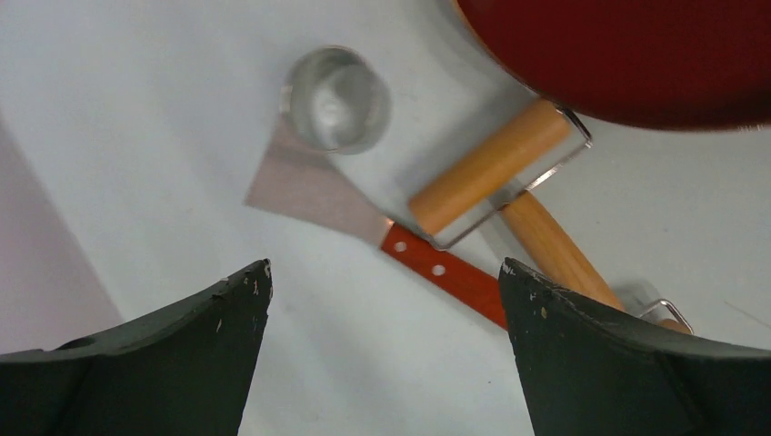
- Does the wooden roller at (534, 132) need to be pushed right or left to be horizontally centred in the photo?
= left
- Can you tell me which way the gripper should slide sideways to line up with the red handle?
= right
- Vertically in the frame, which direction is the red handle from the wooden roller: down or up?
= down
